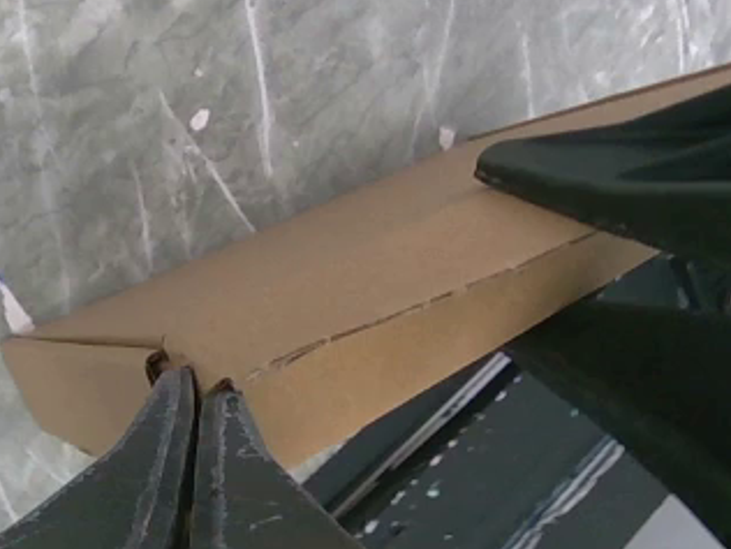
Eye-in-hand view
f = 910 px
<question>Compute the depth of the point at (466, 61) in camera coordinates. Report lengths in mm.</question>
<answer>364 mm</answer>
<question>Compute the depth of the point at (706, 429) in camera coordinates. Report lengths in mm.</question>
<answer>177 mm</answer>
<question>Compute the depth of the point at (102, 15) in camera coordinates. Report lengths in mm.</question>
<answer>274 mm</answer>
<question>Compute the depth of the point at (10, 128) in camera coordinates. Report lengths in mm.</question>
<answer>260 mm</answer>
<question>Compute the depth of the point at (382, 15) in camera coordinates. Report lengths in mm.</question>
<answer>338 mm</answer>
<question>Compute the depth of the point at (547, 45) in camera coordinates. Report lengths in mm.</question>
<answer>388 mm</answer>
